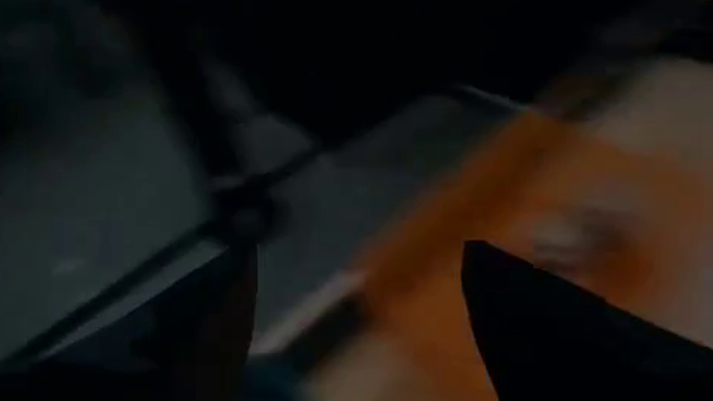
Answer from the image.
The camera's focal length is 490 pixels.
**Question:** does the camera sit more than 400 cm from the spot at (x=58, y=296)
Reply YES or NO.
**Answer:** NO

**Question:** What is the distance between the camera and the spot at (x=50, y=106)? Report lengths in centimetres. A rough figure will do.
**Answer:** It's roughly 250 cm from the lens.

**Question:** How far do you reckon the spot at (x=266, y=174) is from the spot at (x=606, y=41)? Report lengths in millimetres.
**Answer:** Estimated: 1483 mm.

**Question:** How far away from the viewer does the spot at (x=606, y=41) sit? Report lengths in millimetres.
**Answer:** 462 mm or so.

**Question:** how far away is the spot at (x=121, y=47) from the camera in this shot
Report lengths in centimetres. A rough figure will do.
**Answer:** Approximately 269 cm.

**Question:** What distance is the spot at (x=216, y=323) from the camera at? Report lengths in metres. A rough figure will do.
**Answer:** Close to 0.07 m.

